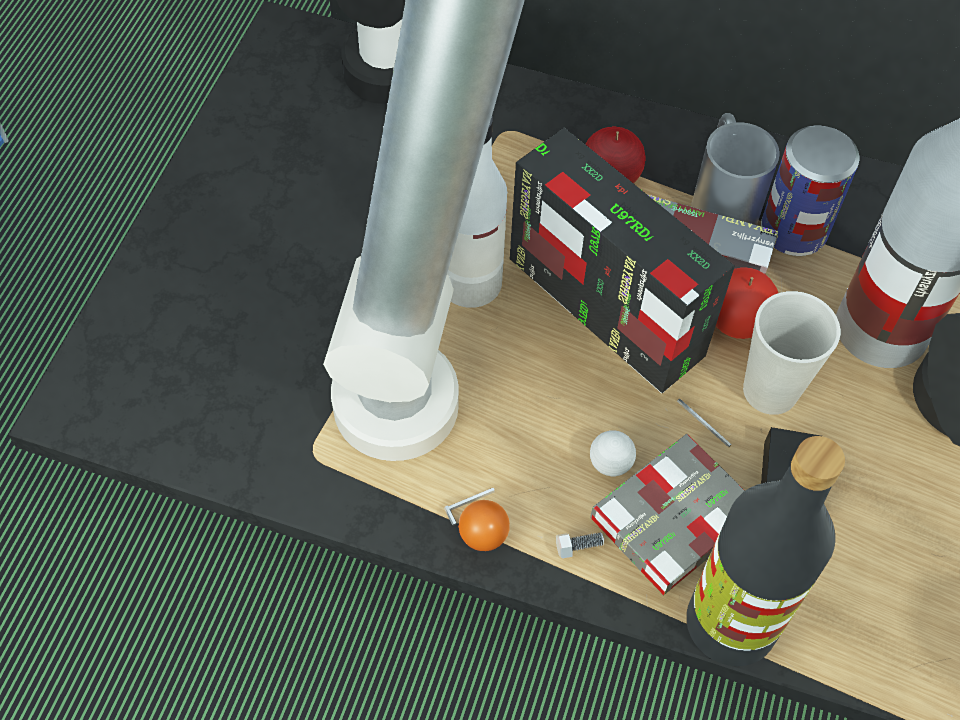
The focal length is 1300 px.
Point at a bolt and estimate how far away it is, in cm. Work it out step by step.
Pixel: (577, 543)
Endpoints: (556, 545), (603, 544)
Size in the image = sqrt((603 - 556)^2 + (545 - 544)^2) = 47 px
True size: about 4.1 cm
Distance from the camera = focal length * true size / size in the image = 1300 * 4.1 / 47 = 113.4 cm
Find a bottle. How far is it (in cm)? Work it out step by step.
Pixel: (766, 558)
Endpoints: (726, 520), (817, 578)
Size in the image = sqrt((817 - 726)^2 + (578 - 520)^2) = 108 px
True size: about 7.3 cm
Distance from the camera = focal length * true size / size in the image = 1300 * 7.3 / 108 = 87.9 cm
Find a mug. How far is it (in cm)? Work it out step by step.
Pixel: (737, 158)
Endpoints: (721, 214), (751, 124)
Size in the image = sqrt((751 - 721)^2 + (214 - 124)^2) = 95 px
True size: about 8.9 cm
Distance from the camera = focal length * true size / size in the image = 1300 * 8.9 / 95 = 121.8 cm
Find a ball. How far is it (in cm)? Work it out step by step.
Pixel: (612, 453)
Endpoints: (590, 453), (635, 453)
Size in the image = 635 - 590 = 45 px
True size: about 3.8 cm
Distance from the camera = focal length * true size / size in the image = 1300 * 3.8 / 45 = 109.8 cm
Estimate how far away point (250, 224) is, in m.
1.271
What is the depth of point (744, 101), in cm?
157.5
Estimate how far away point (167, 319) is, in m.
1.214
